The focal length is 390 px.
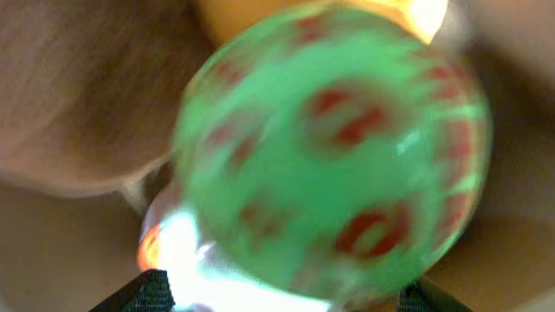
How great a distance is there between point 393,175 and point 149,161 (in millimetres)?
94

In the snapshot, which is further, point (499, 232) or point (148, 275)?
point (499, 232)

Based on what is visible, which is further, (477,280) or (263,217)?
(477,280)

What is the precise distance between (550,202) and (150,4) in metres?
0.137

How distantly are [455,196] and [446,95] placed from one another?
0.020 metres

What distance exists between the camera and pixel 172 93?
12.3cm

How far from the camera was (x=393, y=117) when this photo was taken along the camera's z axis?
0.229ft

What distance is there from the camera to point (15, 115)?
0.361 feet

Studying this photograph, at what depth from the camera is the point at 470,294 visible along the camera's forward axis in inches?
4.40

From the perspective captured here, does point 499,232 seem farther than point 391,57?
Yes

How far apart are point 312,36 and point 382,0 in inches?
2.12

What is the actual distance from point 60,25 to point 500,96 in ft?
0.534

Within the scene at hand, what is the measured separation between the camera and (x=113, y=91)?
0.380 ft

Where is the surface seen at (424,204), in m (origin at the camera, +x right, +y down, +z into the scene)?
(0.028, 0.009, 0.074)

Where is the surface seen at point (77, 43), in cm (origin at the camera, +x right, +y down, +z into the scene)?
(-5.6, -3.1, 10.8)

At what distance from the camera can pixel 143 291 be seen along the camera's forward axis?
84 millimetres

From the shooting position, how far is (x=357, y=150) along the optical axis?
70mm

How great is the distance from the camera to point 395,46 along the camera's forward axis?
2.82 inches

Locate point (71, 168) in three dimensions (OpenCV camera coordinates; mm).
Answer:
(-67, 4, 126)

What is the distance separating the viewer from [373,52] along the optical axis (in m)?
0.070

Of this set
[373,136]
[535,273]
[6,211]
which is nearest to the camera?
[373,136]

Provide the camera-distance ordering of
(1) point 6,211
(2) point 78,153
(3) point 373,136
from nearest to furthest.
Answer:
1. (3) point 373,136
2. (2) point 78,153
3. (1) point 6,211
